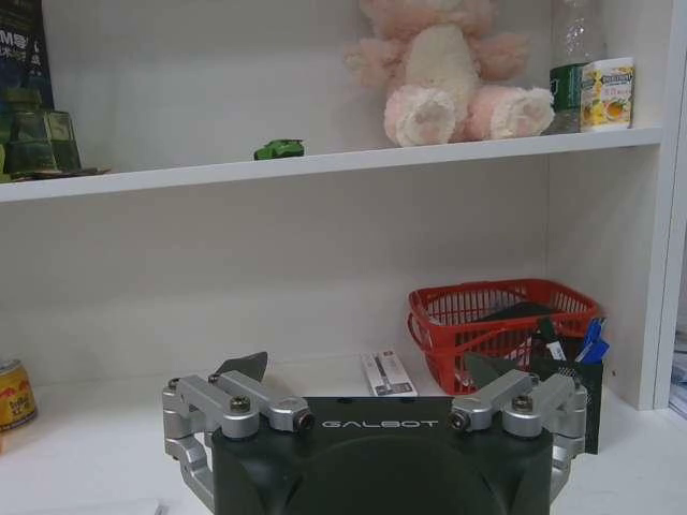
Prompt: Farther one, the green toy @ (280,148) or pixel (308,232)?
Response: pixel (308,232)

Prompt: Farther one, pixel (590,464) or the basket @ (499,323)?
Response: basket @ (499,323)

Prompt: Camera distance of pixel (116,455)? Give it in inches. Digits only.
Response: 21.0

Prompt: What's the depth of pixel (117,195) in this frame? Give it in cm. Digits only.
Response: 67.1

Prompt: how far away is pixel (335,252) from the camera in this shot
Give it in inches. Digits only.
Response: 27.9

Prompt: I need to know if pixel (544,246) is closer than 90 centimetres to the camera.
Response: Yes.

